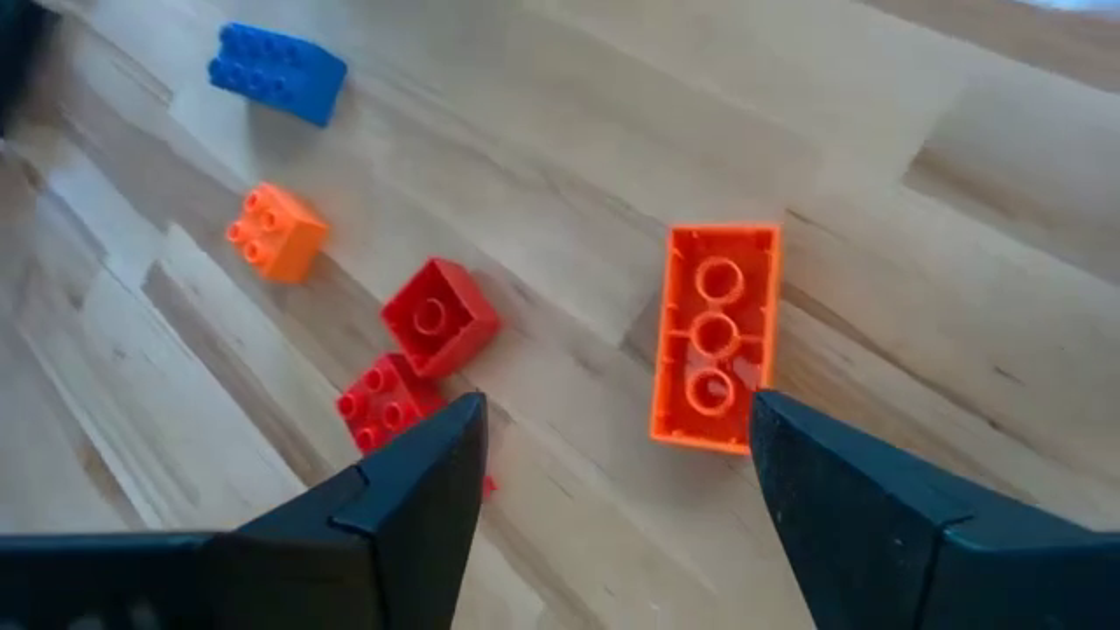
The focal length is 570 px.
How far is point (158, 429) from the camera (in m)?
0.296
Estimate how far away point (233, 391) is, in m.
0.275
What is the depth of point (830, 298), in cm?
17.4
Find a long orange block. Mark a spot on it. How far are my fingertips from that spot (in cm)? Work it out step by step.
Where the fingertips would meet: at (625, 414), depth ~ 10.9 cm
Long orange block: at (716, 338), depth ~ 16.9 cm
Ahead = object depth - fingertip depth = 16.9 - 10.9 = 6.0 cm
Right of the fingertips ~ 3.3 cm
Down from the fingertips ~ -1.2 cm
Total distance = sqrt(ahead**2 + right**2 + down**2) = sqrt(6.0**2 + 3.3**2 + (-1.2)**2) = 7.0 cm
